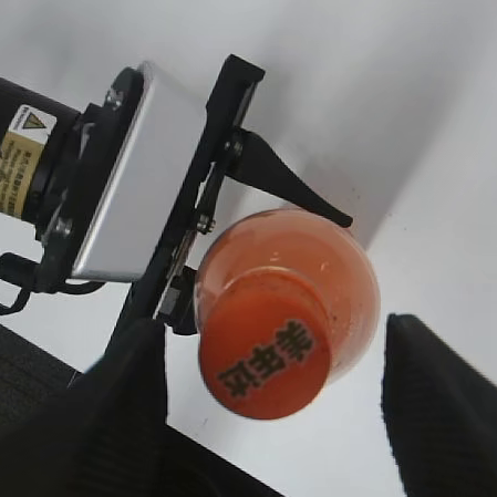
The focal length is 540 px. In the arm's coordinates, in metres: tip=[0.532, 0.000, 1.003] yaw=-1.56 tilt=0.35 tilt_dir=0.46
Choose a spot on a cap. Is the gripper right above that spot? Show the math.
Cap: pixel (266, 349)
Spot straight below the gripper: (276, 359)
Error right in the image ≈ -0.002 m
Error up in the image ≈ 0.005 m
Image right, in the arm's axes = (cos(yaw), sin(yaw)) = (cos(-1.56), sin(-1.56)) = (0.011, -1.000)
Image up, in the arm's axes = (-sin(yaw), cos(yaw)) = (1.000, 0.011)
Move = error right × image right + error up × image up = -0.002 × (0.011, -1.000) + 0.005 × (1.000, 0.011) = (0.005, 0.002) m
Goal = tip + move = (0.532, 0.000) + (0.005, 0.002) = (0.537, 0.002) m
Distance to move = √(0.005² + 0.002²) = 0.005 m
Lined up (within 0.02 m)? 0.005 < 0.02, so yes
